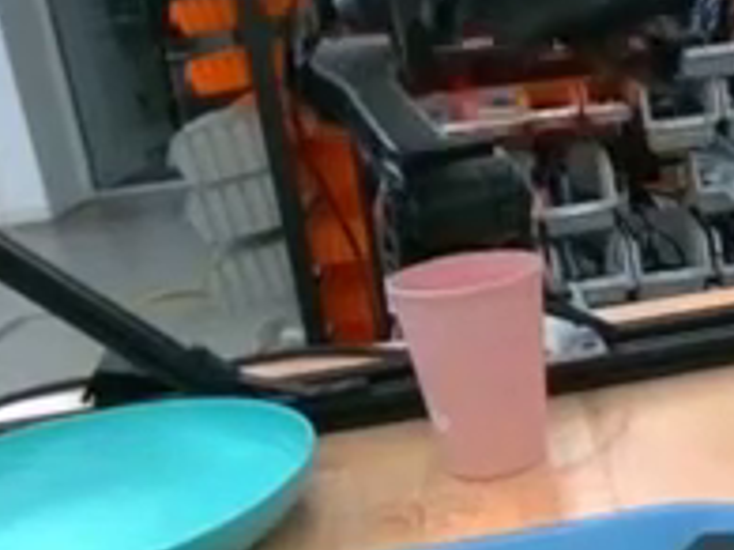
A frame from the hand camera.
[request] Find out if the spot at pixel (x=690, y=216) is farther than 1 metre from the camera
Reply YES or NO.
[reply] YES
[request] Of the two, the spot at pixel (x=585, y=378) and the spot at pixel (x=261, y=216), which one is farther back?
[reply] the spot at pixel (x=261, y=216)
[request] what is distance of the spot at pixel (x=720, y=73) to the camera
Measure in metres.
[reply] around 2.29 metres
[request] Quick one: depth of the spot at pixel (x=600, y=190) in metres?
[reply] around 2.46 metres
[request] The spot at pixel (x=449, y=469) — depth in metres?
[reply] around 0.68 metres
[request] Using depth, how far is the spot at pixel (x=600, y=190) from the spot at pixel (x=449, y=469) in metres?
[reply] around 1.84 metres
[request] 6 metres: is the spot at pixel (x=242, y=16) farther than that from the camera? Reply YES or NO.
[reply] NO
